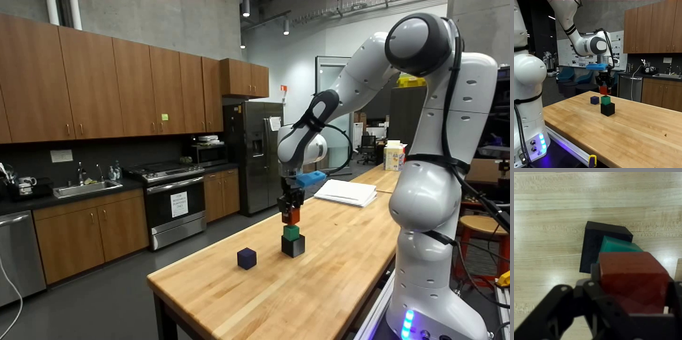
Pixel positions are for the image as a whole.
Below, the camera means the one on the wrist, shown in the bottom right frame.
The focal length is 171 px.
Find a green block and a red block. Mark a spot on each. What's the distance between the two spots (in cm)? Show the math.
Green block: pixel (621, 246), depth ≈ 19.1 cm
Red block: pixel (633, 281), depth ≈ 12.9 cm
Gap in the image plane ≈ 3.0 cm
Depth gap = 19.1 - 12.9 = 6.2 cm
Straight-line distance = √(gap in the image plane² + depth gap²) = √(3.0² + 6.2²) = 6.9 cm
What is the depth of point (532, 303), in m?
0.353
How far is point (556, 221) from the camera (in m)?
0.296
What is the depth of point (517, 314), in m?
0.363
